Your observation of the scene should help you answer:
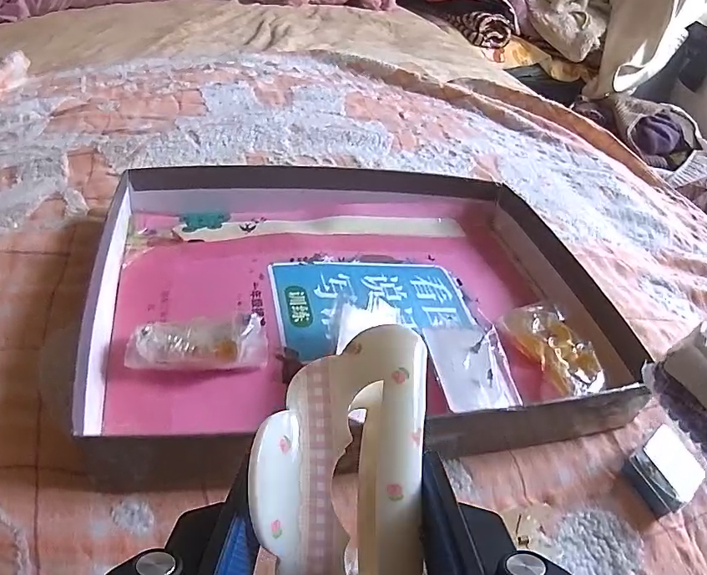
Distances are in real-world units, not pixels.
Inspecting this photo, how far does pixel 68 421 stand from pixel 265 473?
16.8cm

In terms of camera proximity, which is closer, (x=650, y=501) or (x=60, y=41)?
(x=650, y=501)

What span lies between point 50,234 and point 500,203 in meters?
0.351

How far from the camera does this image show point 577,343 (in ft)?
0.971

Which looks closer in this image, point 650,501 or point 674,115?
point 650,501

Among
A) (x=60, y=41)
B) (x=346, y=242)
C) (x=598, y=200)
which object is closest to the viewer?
(x=346, y=242)

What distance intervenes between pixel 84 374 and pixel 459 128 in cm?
54.7

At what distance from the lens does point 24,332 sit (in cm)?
24.7

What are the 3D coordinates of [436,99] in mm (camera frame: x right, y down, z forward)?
(121, -276, 716)

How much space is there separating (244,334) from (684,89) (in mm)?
2097

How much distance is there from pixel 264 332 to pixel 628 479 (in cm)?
22.5

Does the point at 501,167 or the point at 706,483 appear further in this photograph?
the point at 501,167

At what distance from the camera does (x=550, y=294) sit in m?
0.357

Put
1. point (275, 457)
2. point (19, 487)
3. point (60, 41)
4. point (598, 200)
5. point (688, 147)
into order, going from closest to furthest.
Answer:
1. point (275, 457)
2. point (19, 487)
3. point (598, 200)
4. point (60, 41)
5. point (688, 147)

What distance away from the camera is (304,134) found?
0.500 meters

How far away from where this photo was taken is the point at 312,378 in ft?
0.366

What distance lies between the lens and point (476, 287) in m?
0.352

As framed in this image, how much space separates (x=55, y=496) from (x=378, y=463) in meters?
0.161

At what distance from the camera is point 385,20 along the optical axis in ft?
4.006

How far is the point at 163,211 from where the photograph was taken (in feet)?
1.164

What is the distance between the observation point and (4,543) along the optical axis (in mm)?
156

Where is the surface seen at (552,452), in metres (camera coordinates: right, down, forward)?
(0.109, 0.087, 0.255)

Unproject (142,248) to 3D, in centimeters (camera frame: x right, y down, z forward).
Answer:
(-14.0, -2.8, 32.3)
